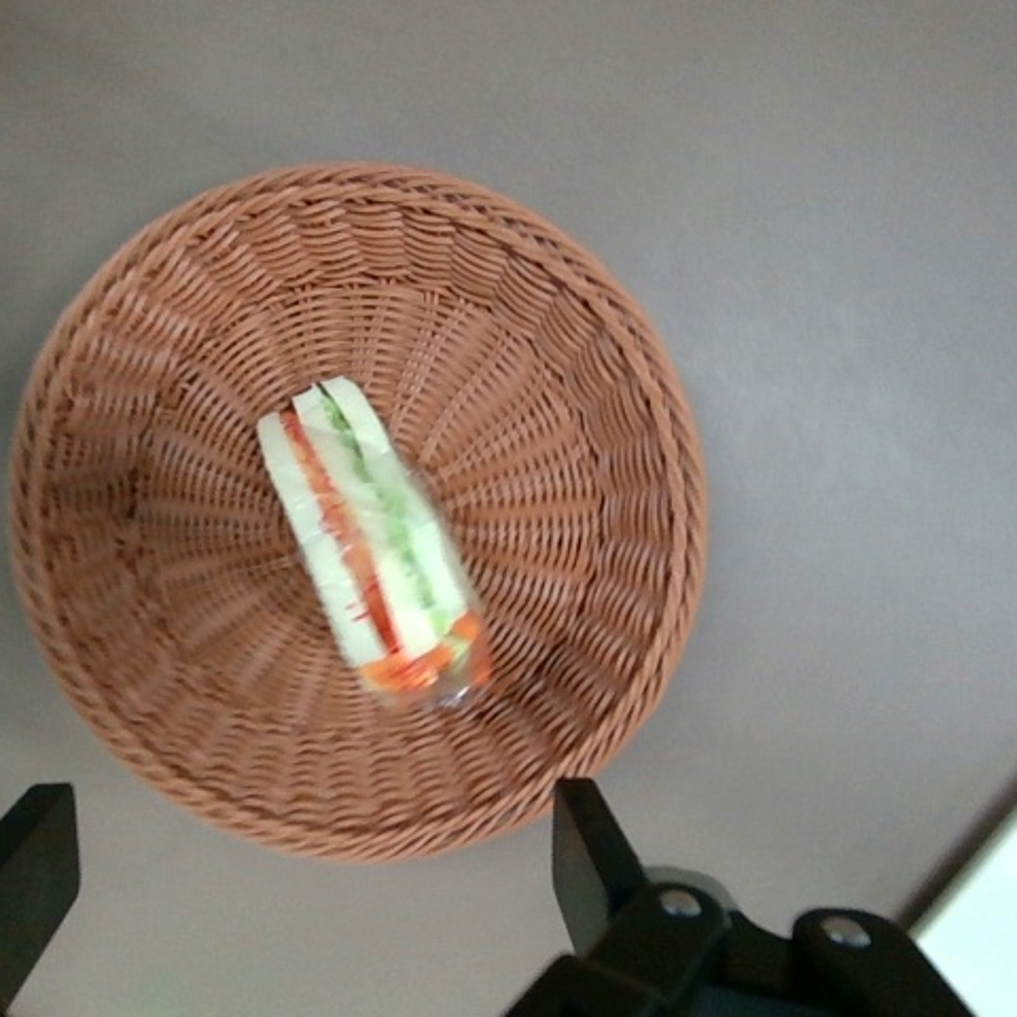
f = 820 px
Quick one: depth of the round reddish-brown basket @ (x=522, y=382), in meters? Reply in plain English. The round reddish-brown basket @ (x=522, y=382) has a depth from the camera of 0.37 meters.
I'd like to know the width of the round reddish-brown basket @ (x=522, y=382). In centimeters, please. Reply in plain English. The estimated width of the round reddish-brown basket @ (x=522, y=382) is 29 centimeters.
